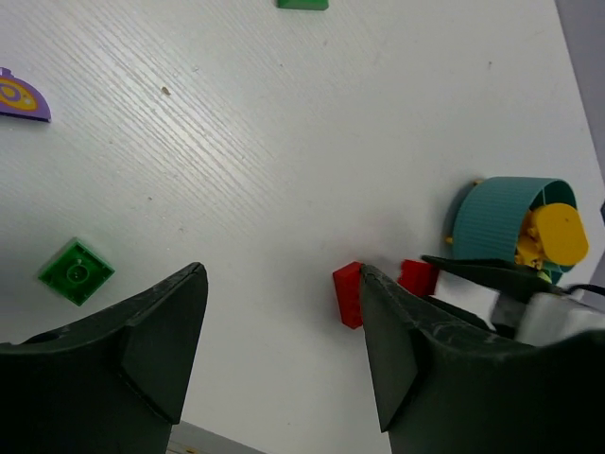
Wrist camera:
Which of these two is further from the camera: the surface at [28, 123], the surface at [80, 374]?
surface at [28, 123]
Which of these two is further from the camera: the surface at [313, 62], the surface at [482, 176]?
surface at [482, 176]
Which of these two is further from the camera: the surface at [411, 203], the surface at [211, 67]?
surface at [411, 203]
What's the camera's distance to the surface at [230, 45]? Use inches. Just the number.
11.4
